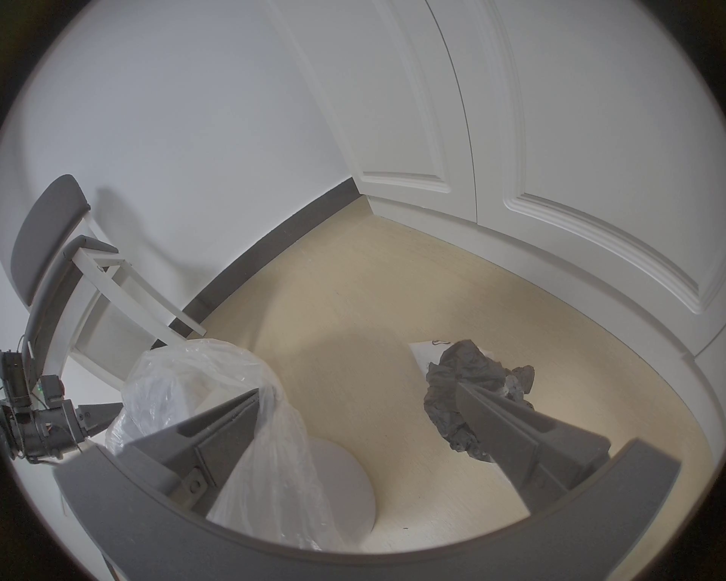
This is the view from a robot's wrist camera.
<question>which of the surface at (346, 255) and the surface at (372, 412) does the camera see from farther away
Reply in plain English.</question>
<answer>Of the surface at (346, 255) and the surface at (372, 412), the one with the larger depth is the surface at (346, 255).</answer>
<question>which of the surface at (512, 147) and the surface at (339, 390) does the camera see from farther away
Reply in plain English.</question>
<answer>Of the surface at (512, 147) and the surface at (339, 390), the one with the larger depth is the surface at (339, 390).</answer>
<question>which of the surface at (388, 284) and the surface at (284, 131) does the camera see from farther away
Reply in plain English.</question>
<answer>Of the surface at (388, 284) and the surface at (284, 131), the one with the larger depth is the surface at (284, 131).</answer>
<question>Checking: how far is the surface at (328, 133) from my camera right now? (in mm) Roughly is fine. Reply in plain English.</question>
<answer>Along the camera's viewing axis, the surface at (328, 133) is 593 mm out.</answer>
